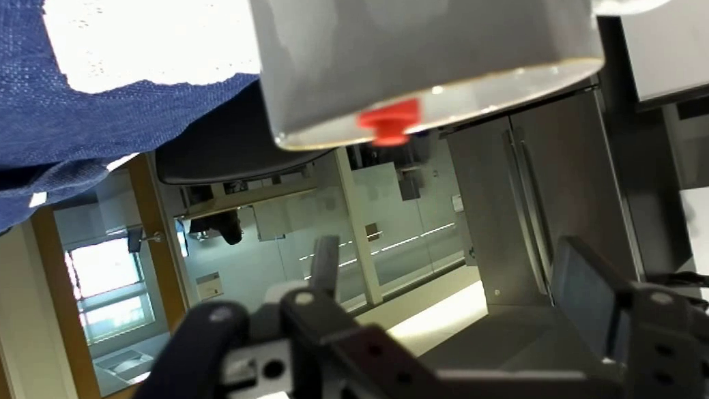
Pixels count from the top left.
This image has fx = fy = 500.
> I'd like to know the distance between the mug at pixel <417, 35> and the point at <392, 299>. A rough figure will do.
The direct distance between the mug at pixel <417, 35> and the point at <392, 299> works out to 5.7 m.
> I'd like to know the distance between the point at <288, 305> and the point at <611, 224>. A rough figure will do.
The direct distance between the point at <288, 305> and the point at <611, 224> works out to 3.2 m.
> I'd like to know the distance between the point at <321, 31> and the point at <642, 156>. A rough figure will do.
The direct distance between the point at <321, 31> and the point at <642, 156> works out to 3.4 m.
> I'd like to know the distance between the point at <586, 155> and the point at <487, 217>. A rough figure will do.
The direct distance between the point at <586, 155> and the point at <487, 217> works out to 1.0 m.
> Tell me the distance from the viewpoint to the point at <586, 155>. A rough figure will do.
The camera's distance to the point at <586, 155> comes out to 3.0 m.
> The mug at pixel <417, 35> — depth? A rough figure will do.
The distance between the lens and the mug at pixel <417, 35> is 0.1 m.
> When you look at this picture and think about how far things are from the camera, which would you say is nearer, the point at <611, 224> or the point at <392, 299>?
Of the point at <611, 224> and the point at <392, 299>, nearest the camera position is the point at <611, 224>.
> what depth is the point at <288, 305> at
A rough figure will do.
From where the picture was taken, the point at <288, 305> is about 0.1 m away.
